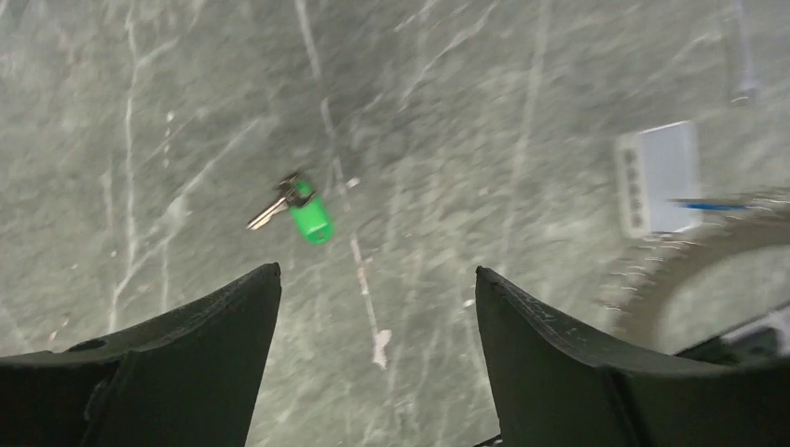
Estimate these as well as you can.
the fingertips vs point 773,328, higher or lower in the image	higher
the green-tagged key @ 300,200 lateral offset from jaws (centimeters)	6.2 to the left
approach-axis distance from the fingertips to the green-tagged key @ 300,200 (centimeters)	11.5
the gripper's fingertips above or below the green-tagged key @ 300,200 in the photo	below
